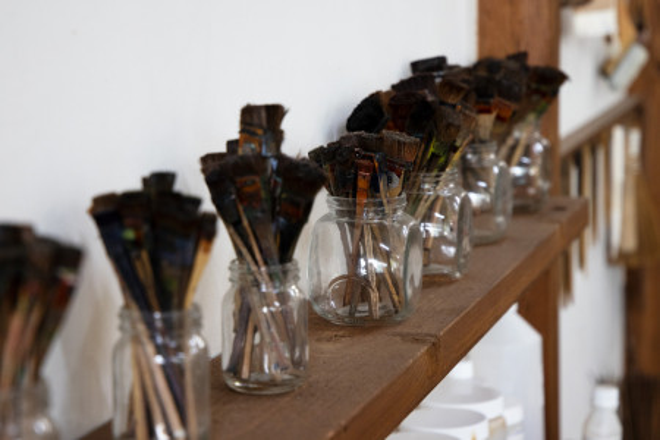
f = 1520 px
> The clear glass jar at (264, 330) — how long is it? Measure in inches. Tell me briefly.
Taking its longest dimension, the clear glass jar at (264, 330) measures about 5.2in.
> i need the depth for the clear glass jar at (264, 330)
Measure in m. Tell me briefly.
Measured from the camera, the clear glass jar at (264, 330) is 1.594m away.
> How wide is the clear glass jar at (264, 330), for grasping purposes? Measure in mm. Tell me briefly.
To grasp the clear glass jar at (264, 330), the gripper must open about 87mm.
